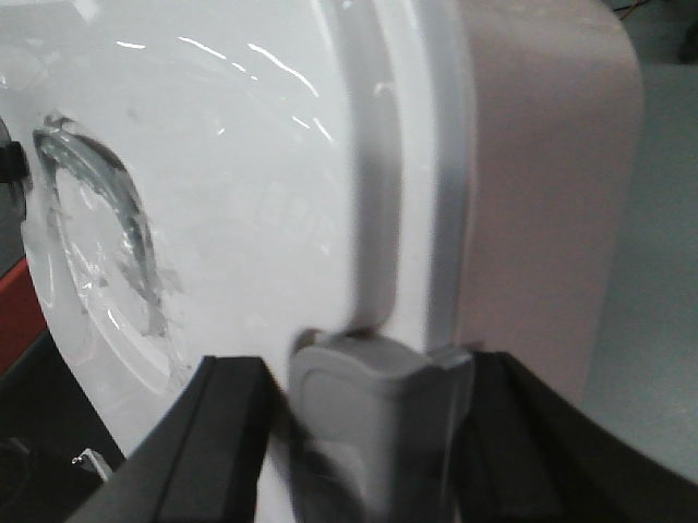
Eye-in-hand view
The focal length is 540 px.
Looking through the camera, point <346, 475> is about 10.3 cm away.
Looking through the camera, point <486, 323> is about 11.3 cm away.
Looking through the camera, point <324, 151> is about 9.7 cm away.
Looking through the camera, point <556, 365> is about 15.7 cm away.
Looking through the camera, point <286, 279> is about 11.5 cm away.
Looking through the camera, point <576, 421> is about 8.4 cm away.
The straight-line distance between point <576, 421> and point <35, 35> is 20.7 cm.
